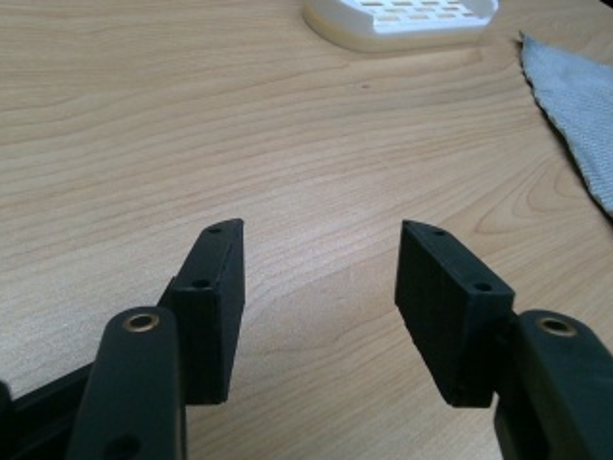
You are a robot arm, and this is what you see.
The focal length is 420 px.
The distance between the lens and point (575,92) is 33 cm.
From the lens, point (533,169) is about 25 cm away.
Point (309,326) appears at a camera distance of 14 cm.
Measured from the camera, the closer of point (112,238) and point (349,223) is point (112,238).
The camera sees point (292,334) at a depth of 14 cm.
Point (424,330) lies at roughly 9 cm from the camera.
